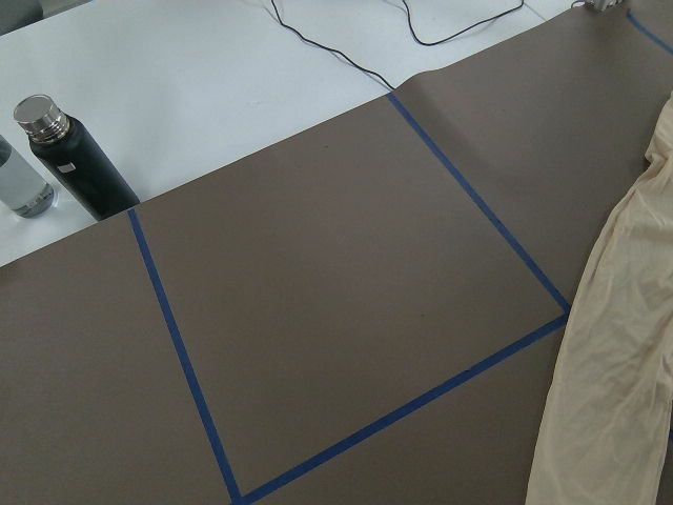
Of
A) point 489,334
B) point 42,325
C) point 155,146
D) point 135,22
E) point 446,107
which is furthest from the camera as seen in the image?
point 135,22

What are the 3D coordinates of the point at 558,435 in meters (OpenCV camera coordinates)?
(0.217, 0.176, 0.477)

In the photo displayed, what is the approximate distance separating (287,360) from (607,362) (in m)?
0.338

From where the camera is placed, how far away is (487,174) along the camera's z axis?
638mm

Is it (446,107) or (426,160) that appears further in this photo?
(446,107)

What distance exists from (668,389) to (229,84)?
815 millimetres

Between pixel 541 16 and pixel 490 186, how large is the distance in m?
0.518

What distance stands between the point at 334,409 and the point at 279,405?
5.9 centimetres

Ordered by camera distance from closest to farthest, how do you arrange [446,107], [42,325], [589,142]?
[42,325] → [589,142] → [446,107]

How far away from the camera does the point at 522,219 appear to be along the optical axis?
60.1 centimetres

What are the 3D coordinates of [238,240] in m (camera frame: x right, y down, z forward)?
(-0.125, -0.019, 0.620)

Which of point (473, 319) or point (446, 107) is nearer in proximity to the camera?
point (473, 319)

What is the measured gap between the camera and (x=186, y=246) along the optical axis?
0.622 meters

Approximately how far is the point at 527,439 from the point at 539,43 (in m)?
0.583

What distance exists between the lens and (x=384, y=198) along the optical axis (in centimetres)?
63.3

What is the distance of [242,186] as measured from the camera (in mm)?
660

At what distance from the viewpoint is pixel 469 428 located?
0.491m

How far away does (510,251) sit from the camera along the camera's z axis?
22.89 inches

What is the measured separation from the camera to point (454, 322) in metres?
0.545

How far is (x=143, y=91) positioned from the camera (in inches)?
36.20

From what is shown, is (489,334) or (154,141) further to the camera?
(154,141)

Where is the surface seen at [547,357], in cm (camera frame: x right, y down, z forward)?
(22.3, 10.8, 51.8)

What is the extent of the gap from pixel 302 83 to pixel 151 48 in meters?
0.332
